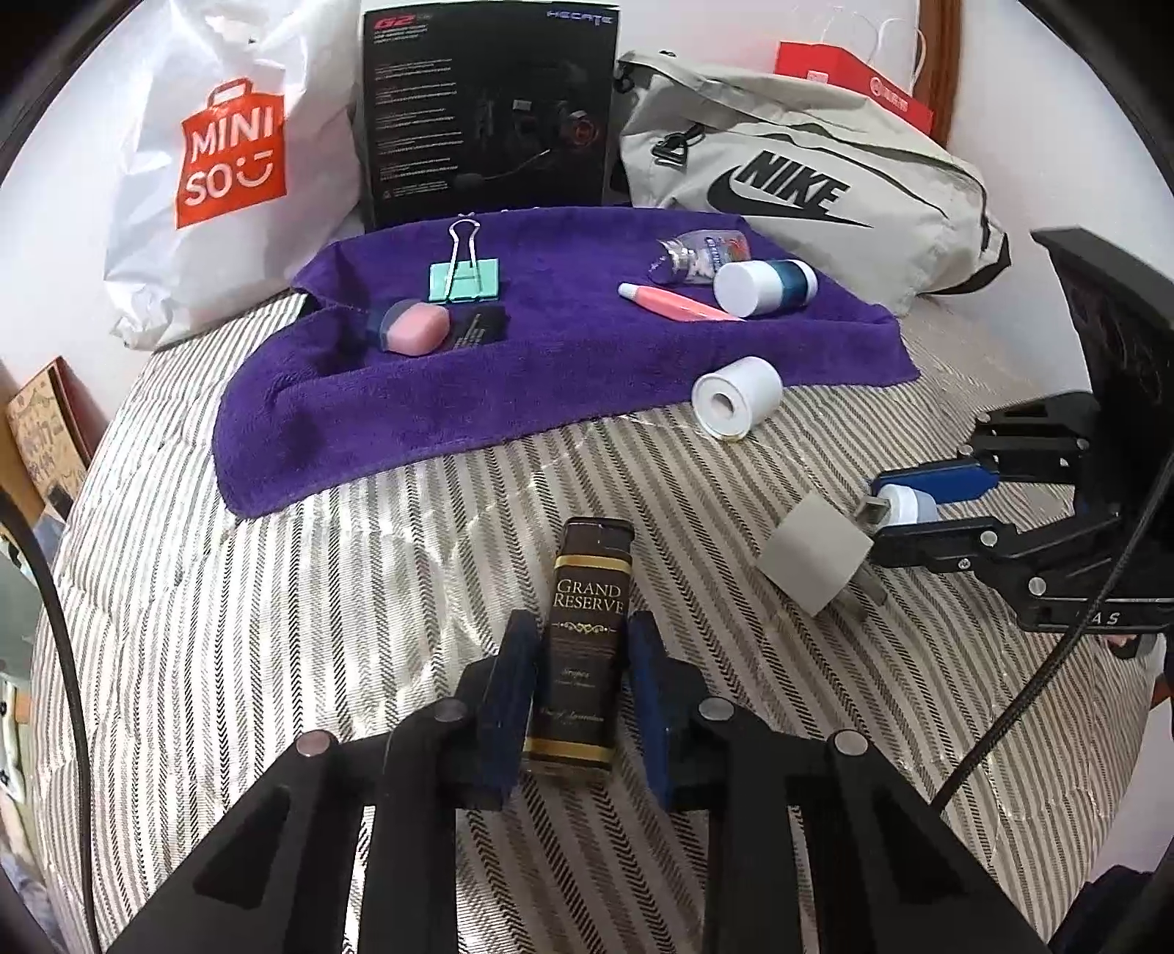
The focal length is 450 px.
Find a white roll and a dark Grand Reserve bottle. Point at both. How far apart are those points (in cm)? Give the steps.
White roll: pixel (736, 397), depth ≈ 16.8 cm
Dark Grand Reserve bottle: pixel (584, 646), depth ≈ 11.6 cm
Difference in the image plane ≈ 10.1 cm
Depth difference = 16.8 - 11.6 = 5.2 cm
Distance = √(difference in the image plane² + depth difference²) = √(10.1² + 5.2²) = 11.4 cm
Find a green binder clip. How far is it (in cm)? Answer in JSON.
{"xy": [464, 279], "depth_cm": 24.0}
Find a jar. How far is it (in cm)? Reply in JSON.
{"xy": [905, 503], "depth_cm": 14.0}
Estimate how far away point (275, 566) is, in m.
0.135
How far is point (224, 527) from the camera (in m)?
0.143
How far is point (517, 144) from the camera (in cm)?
28.4
